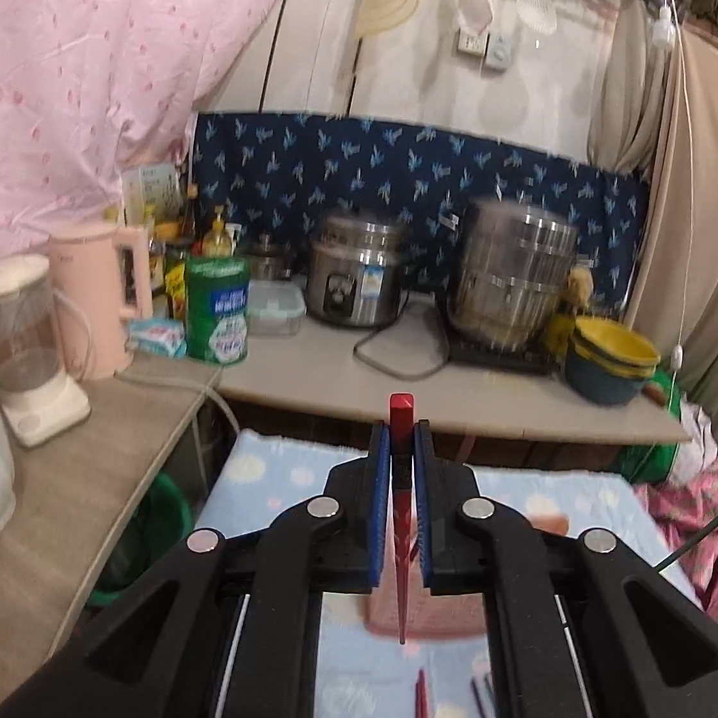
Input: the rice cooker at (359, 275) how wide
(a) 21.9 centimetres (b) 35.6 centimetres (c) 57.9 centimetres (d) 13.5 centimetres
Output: a
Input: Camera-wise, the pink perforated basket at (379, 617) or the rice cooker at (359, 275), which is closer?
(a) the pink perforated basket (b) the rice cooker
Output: a
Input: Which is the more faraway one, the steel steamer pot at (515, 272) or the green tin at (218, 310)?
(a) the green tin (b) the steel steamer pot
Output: b
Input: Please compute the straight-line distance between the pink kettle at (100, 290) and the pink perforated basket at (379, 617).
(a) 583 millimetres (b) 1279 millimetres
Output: a
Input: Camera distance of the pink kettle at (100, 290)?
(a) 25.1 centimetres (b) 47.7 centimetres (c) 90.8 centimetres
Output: b
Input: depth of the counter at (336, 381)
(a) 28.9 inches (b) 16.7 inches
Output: a
